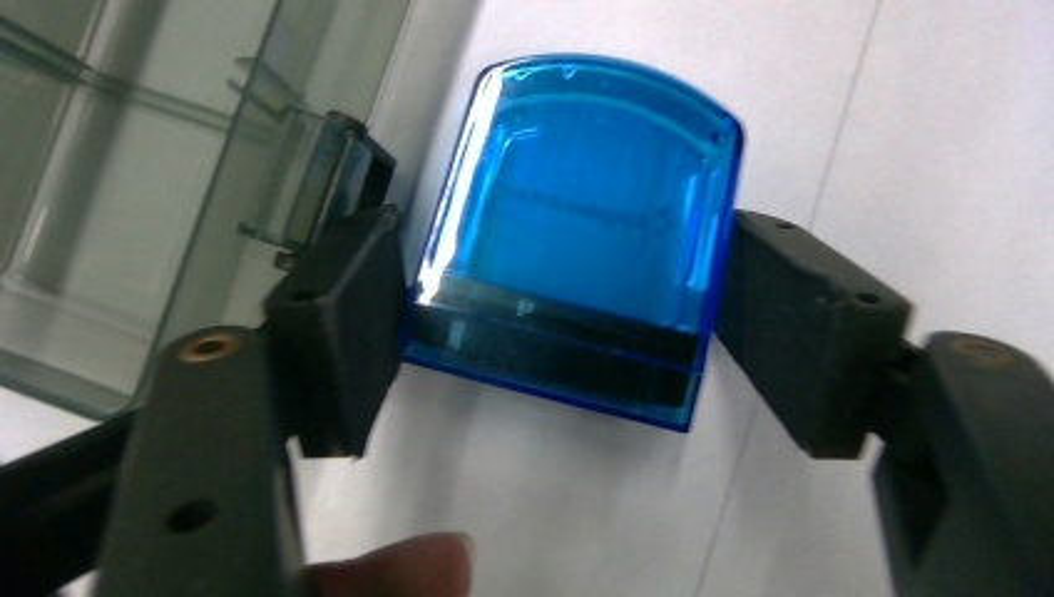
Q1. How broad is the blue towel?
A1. I can't spot any blue towel.

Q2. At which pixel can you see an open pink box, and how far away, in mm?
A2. I can't tell, because I don't see any open pink box.

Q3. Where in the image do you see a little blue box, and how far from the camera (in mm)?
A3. (577, 235), 91 mm

